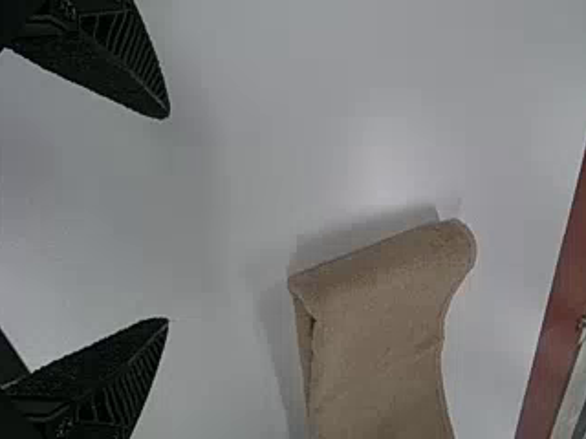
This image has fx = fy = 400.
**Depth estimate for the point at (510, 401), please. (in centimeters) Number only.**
67

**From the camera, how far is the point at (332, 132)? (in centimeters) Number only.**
29

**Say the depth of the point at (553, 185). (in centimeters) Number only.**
46

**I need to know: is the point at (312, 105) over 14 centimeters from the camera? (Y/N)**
Y

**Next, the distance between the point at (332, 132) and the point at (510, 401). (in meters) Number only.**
0.65

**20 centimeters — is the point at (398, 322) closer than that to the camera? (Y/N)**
N

